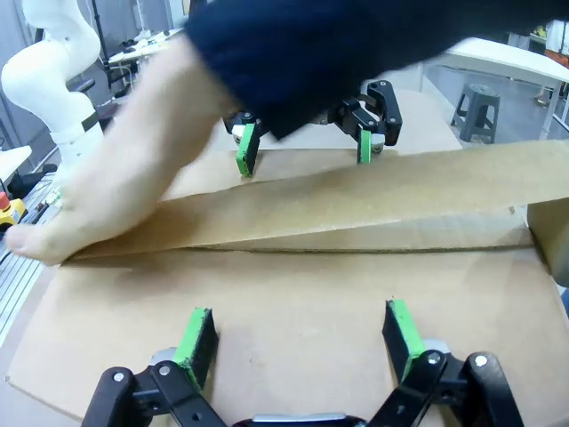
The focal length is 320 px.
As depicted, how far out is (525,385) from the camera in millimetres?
109

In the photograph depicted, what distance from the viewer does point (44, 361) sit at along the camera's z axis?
0.131 metres

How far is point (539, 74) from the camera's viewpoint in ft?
3.346

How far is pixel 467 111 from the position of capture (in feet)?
7.021

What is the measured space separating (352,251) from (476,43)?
1.808 metres

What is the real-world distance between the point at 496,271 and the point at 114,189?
0.737ft

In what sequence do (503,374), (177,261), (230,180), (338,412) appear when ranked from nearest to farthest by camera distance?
1. (503,374)
2. (338,412)
3. (177,261)
4. (230,180)

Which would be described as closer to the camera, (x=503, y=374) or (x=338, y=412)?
(x=503, y=374)

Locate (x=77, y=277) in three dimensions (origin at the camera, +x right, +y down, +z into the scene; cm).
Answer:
(-13.7, 3.7, 17.8)

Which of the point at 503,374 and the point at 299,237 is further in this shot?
the point at 299,237

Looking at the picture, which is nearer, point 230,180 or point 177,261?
point 177,261

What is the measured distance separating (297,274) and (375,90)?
19.5 centimetres

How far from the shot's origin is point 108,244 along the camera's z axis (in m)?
0.216

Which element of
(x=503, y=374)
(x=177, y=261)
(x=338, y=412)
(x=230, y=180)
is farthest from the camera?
(x=230, y=180)

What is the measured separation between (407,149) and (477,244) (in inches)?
12.56

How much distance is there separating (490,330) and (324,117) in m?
0.226

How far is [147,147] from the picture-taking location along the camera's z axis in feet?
0.504

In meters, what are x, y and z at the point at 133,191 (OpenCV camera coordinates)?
(-0.083, -0.016, 0.162)

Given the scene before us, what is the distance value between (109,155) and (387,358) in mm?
177

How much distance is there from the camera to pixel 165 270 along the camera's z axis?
0.655ft

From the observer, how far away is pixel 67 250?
18.1 centimetres

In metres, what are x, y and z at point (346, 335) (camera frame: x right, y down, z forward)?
(0.030, 0.055, 0.148)

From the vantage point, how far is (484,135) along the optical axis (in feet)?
7.098
